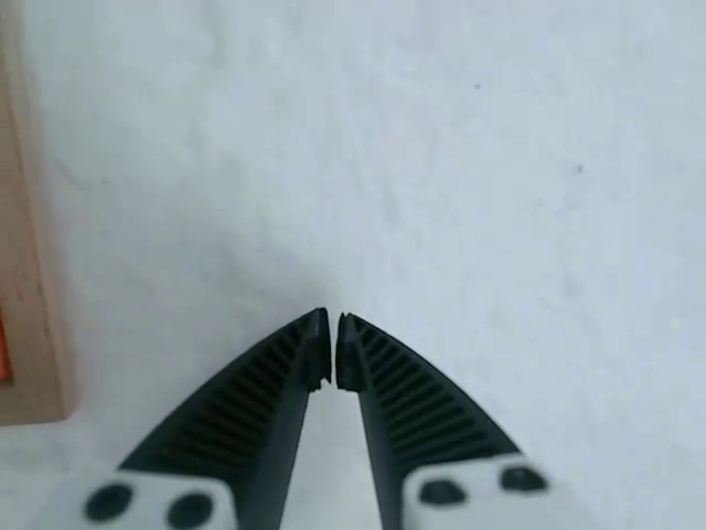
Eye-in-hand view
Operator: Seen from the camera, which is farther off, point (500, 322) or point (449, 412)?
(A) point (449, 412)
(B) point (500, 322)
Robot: (B)
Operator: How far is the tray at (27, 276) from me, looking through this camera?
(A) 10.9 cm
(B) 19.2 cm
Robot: (A)
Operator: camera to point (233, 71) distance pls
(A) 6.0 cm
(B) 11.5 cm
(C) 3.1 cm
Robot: (B)
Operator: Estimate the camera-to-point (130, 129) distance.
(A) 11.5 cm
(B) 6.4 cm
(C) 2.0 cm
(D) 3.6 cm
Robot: (A)
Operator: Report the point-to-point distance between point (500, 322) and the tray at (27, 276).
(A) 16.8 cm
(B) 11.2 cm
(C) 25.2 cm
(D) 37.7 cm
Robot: (B)
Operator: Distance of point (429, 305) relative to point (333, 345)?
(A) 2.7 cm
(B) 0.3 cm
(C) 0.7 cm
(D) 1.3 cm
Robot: (A)
